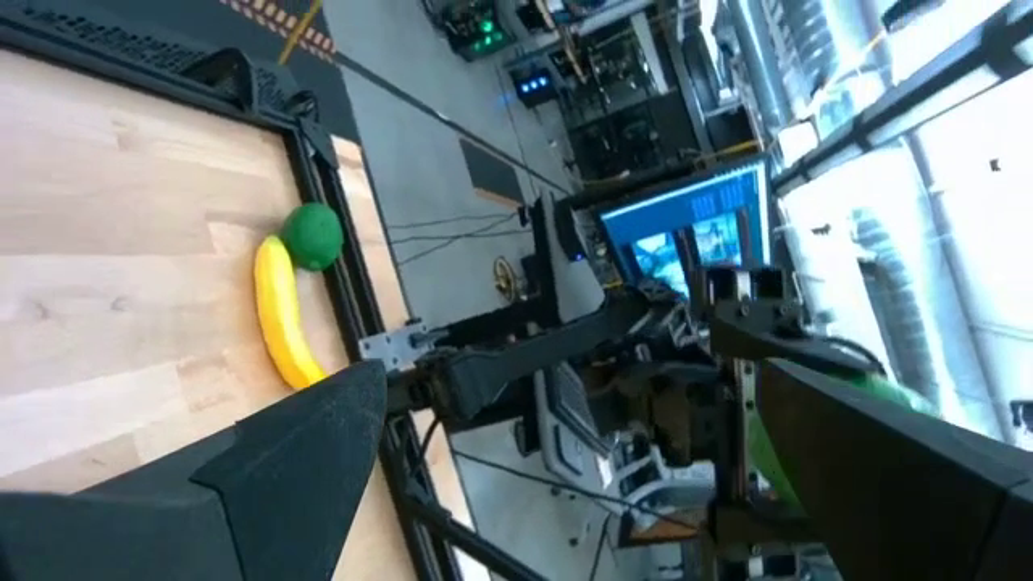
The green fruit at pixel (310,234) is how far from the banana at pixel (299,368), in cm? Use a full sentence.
Taking depth into account, the banana at pixel (299,368) and the green fruit at pixel (310,234) are 15.0 centimeters apart.
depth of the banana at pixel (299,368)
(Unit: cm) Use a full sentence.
The banana at pixel (299,368) appears at a camera distance of 53.5 centimeters.
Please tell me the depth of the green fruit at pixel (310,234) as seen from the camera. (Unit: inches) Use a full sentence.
The range from the camera to the green fruit at pixel (310,234) is 22.8 inches.
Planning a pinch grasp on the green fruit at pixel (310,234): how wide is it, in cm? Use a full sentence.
The estimated width of the green fruit at pixel (310,234) is 6.5 centimeters.
